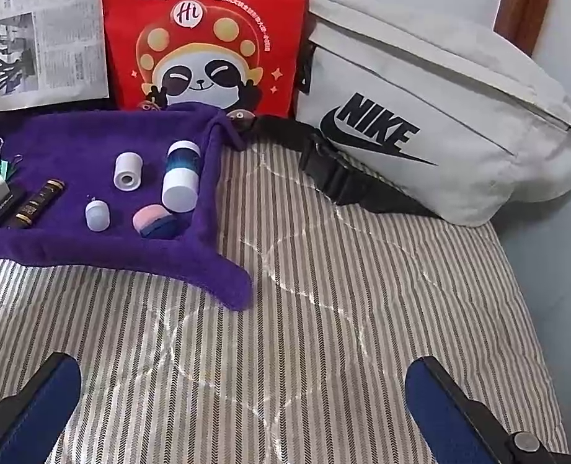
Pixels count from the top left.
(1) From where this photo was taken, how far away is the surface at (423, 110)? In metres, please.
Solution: 0.352
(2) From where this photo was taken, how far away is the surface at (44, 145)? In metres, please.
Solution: 0.413
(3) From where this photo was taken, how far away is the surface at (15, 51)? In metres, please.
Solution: 0.348
